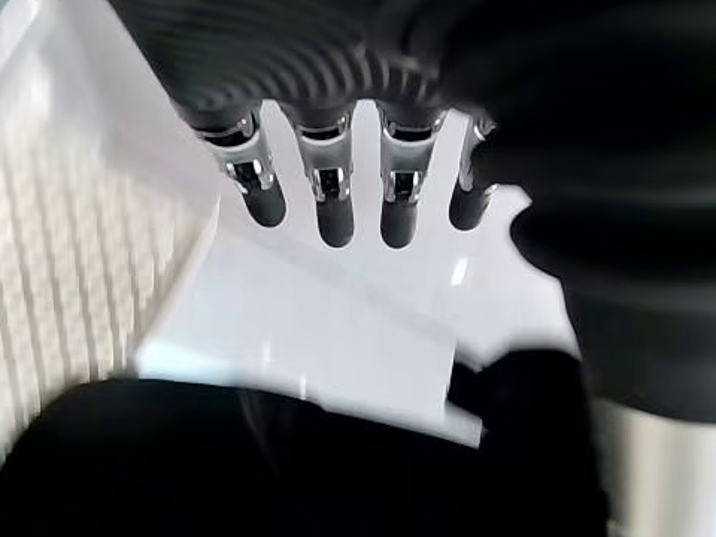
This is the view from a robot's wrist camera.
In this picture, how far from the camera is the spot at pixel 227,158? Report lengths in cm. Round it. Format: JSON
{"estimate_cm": 15}

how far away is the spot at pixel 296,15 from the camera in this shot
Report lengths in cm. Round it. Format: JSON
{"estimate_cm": 8}

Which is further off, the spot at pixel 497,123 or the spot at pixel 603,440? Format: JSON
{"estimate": "spot at pixel 603,440"}

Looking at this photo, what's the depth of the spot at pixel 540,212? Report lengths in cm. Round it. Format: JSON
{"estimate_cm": 7}

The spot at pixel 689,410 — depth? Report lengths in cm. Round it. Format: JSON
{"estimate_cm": 7}

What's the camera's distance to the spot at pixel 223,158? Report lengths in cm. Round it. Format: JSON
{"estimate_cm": 15}

